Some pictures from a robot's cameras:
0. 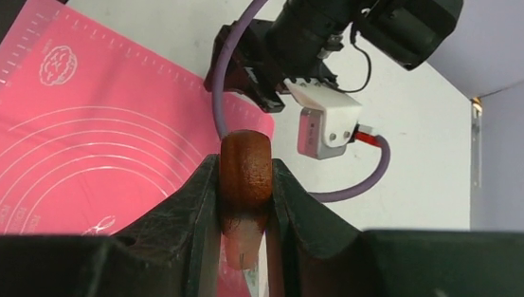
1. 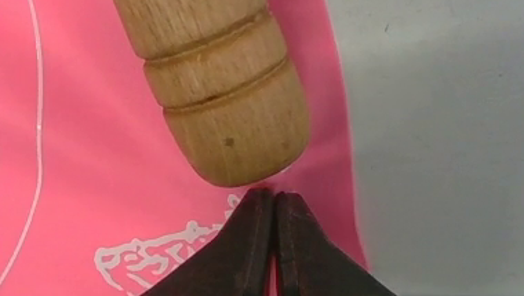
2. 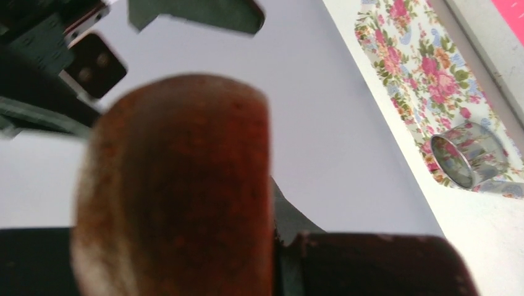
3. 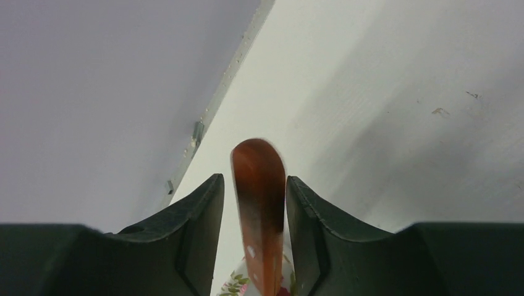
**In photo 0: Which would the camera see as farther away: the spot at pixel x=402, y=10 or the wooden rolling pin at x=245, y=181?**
the spot at pixel x=402, y=10

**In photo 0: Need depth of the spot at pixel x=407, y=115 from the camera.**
roughly 70.1 centimetres

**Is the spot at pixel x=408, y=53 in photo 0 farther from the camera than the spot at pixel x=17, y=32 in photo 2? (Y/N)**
Y

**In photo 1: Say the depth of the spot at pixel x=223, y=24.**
roughly 11.2 centimetres

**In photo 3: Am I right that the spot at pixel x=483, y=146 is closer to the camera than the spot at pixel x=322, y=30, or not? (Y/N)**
Y

